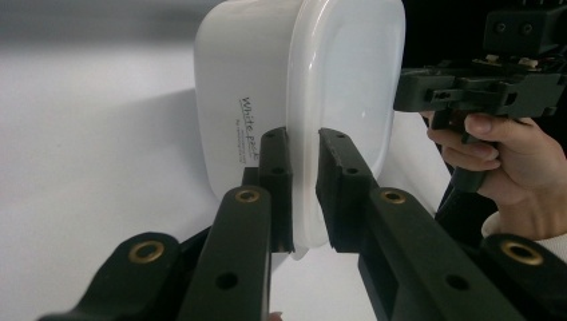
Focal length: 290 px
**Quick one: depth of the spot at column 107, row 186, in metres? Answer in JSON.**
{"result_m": 0.128}

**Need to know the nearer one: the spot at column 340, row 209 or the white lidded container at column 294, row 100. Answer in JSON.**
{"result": "spot at column 340, row 209"}

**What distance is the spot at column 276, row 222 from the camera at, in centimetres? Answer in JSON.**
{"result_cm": 8.2}

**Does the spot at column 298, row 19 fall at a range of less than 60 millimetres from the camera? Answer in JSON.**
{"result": false}

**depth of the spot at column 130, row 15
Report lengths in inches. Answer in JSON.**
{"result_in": 6.4}

